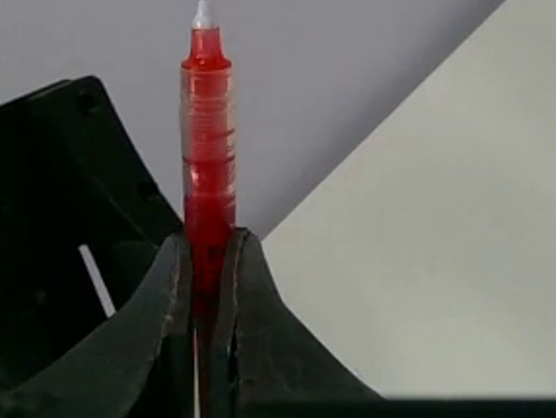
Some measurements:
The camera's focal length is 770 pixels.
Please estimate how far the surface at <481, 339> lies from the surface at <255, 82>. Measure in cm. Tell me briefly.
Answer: As the crow flies, the surface at <481, 339> to the surface at <255, 82> is 27.6 cm.
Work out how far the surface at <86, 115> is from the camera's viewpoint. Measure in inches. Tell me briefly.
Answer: In this image, the depth of the surface at <86, 115> is roughly 8.9 in.
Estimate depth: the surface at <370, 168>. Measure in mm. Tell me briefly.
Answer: Relative to the camera, the surface at <370, 168> sits at a depth of 626 mm.
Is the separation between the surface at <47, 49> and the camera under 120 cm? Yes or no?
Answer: yes
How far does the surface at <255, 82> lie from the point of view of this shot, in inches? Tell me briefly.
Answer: The surface at <255, 82> lies at roughly 24.5 in from the camera.
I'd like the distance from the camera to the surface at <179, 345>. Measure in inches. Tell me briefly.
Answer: Seen from the camera, the surface at <179, 345> lies at a depth of 3.7 in.
